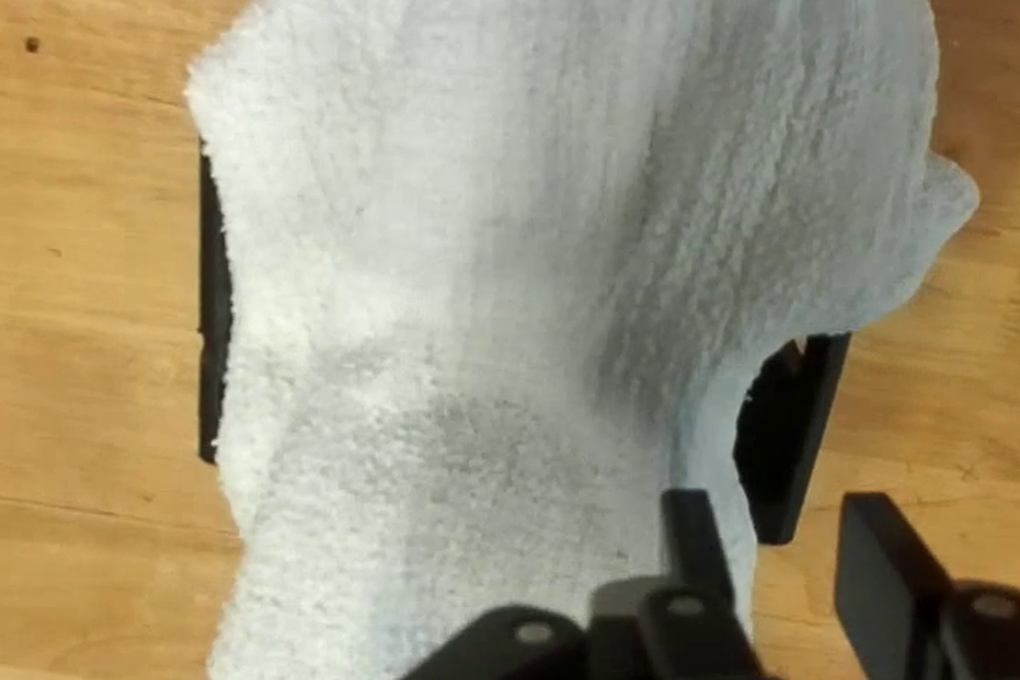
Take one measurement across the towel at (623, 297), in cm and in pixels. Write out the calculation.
Physical size: about 13.5 cm
Edges: (232, 312), (919, 286)
Apparent size = sqrt((919 - 232)^2 + (312 - 286)^2) = 687 px
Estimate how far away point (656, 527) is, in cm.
18.6
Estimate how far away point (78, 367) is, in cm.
36.7
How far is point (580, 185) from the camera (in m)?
0.182
